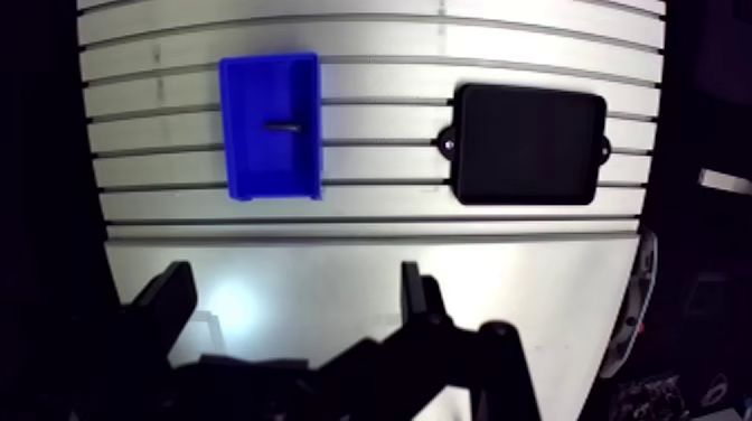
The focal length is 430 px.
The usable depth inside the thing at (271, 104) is 7.0 cm.
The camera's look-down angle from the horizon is 71 deg.
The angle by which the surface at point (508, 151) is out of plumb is 88 deg.
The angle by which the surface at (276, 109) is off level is 2 deg.
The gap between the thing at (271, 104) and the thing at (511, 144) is 15.5 cm.
